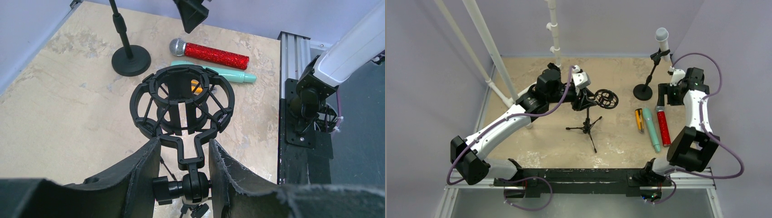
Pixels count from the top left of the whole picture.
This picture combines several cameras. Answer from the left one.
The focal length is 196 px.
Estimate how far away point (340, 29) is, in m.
0.604
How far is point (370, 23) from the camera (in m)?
0.283
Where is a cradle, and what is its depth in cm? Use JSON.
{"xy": [181, 102], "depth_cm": 16.2}
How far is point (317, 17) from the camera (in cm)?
59.1
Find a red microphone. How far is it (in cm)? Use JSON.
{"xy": [213, 52], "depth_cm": 55.7}
